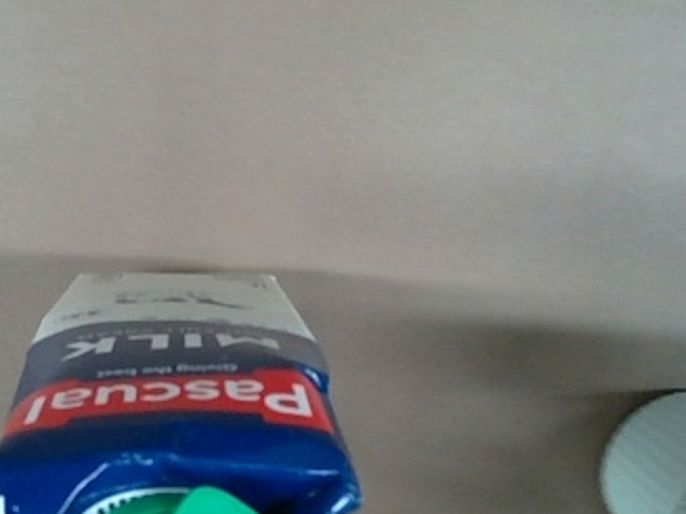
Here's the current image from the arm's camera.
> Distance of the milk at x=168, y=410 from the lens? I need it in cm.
around 12.8 cm
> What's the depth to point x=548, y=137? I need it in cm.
around 36.2 cm
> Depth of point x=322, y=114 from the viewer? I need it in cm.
around 34.6 cm
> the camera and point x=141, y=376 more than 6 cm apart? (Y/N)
Y
